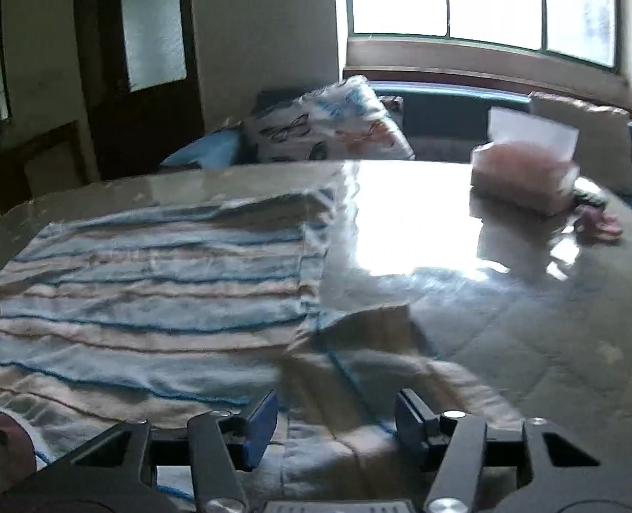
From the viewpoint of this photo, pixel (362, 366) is 196mm away.
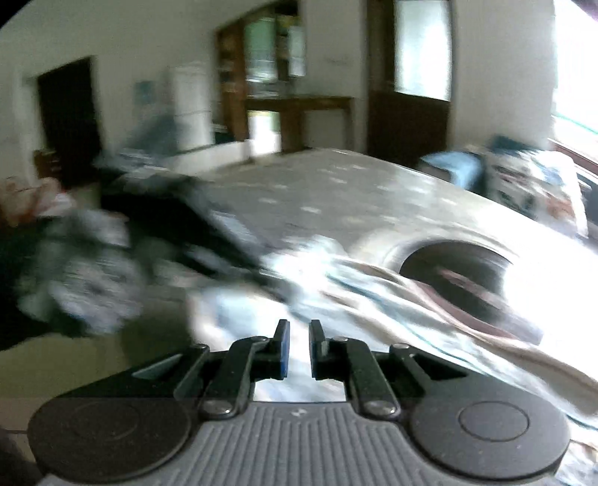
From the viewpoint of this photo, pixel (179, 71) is 2999mm away.
